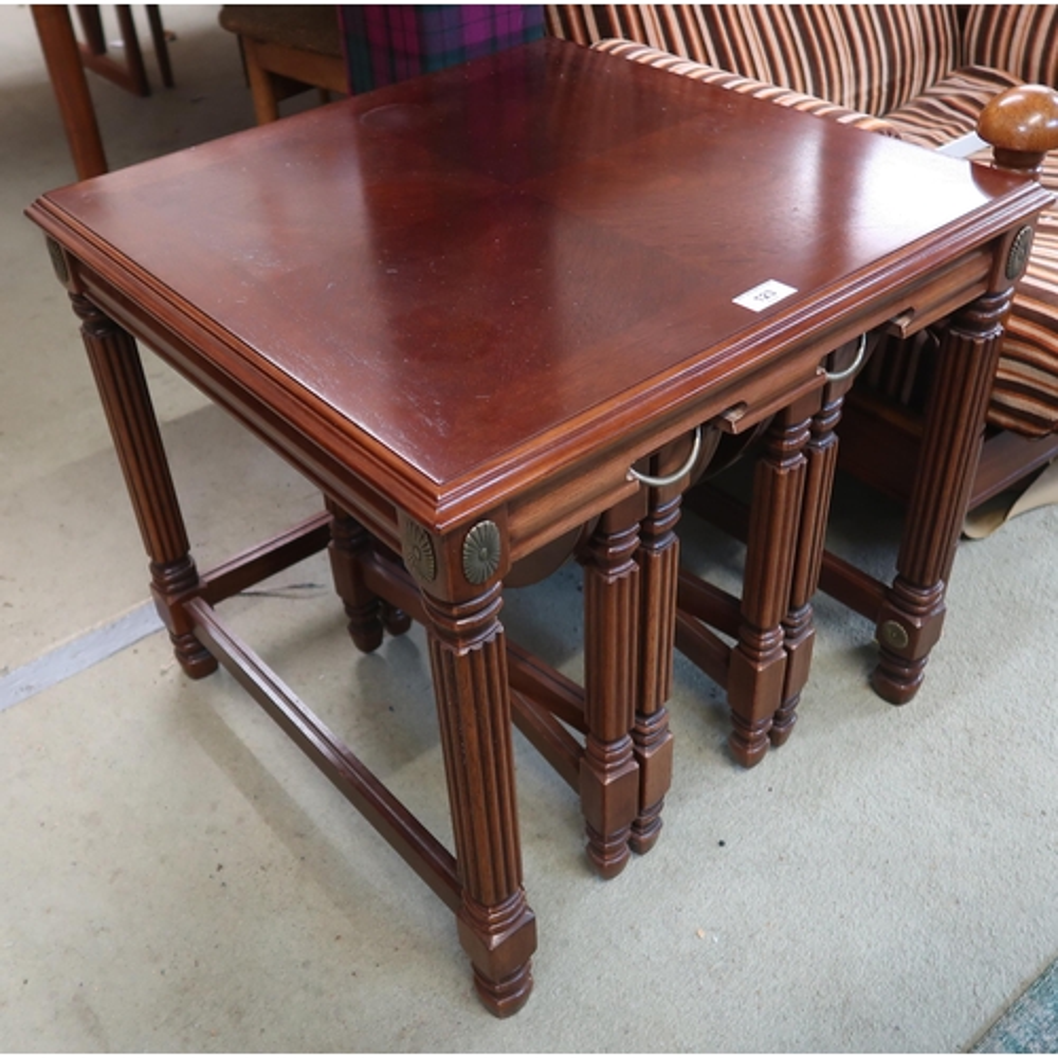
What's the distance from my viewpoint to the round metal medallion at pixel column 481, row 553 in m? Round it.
That's 1.2 metres.
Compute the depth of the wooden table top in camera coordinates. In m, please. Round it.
The depth is 1.4 metres.
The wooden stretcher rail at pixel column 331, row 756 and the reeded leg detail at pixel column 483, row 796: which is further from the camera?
The wooden stretcher rail is farther.
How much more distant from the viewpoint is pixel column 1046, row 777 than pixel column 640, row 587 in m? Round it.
The gap is 0.3 metres.
